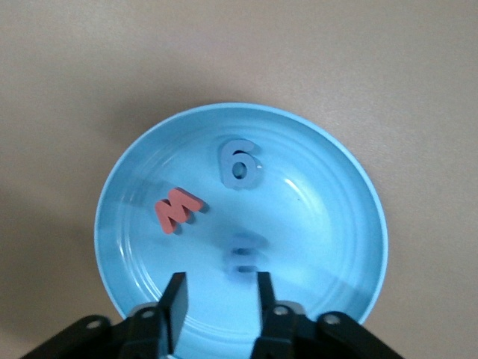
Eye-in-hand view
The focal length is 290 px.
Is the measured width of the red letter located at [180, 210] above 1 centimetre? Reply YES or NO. YES
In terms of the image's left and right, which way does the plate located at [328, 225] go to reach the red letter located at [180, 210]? left
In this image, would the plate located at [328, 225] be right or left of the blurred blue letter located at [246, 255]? right
